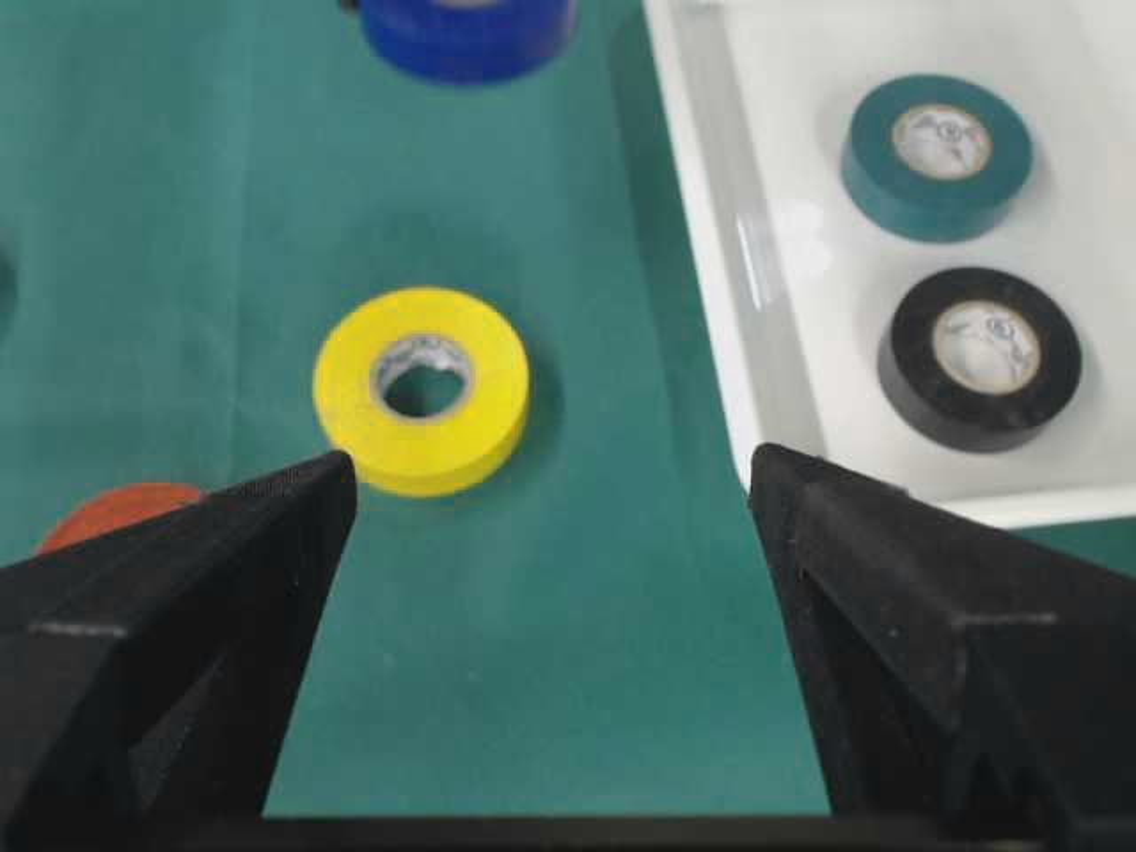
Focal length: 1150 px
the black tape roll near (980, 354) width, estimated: 6.3 cm.
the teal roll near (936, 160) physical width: 6.6 cm.
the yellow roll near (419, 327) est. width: 7.3 cm.
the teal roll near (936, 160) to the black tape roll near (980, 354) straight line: 8.4 cm.
